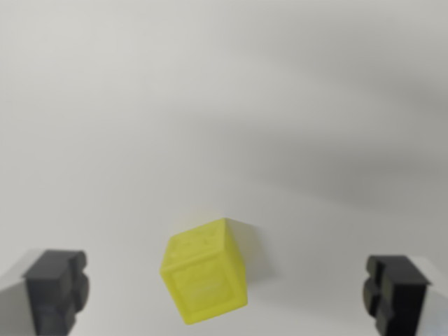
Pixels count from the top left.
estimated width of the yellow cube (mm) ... 69
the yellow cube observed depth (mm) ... 276
